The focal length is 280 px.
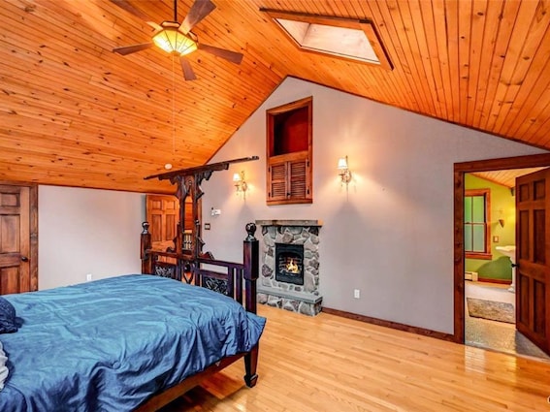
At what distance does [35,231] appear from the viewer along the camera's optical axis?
4.44 m

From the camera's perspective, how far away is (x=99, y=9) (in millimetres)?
2718

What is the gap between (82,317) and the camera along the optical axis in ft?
6.32

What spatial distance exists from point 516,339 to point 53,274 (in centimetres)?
678

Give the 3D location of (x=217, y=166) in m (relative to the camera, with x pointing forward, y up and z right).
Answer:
(2.93, 0.42, -0.60)

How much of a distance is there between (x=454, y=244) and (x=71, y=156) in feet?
17.8

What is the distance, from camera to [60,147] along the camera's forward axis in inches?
155

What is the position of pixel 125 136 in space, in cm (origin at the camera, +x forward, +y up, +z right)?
(429, 108, -231)

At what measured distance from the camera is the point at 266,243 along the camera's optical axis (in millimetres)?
5003

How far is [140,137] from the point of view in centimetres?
445

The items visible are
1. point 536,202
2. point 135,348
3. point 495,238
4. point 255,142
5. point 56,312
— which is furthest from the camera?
point 495,238

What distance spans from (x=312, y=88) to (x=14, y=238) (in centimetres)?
524

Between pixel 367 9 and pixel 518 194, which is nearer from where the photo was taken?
pixel 367 9

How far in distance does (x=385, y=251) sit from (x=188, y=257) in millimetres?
2600

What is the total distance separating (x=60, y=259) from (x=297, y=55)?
5.00 meters

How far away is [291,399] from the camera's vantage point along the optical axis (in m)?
2.30

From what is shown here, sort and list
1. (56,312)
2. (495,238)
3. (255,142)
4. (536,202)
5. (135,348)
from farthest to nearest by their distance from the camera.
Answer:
(495,238), (255,142), (536,202), (56,312), (135,348)

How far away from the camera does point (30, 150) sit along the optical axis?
377 centimetres

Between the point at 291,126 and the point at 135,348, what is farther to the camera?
the point at 291,126

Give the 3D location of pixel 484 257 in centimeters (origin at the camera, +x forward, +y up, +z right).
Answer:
(648, -118, 481)

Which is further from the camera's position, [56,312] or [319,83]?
[319,83]

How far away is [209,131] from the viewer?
17.0ft

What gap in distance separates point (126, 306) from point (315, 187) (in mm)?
3187
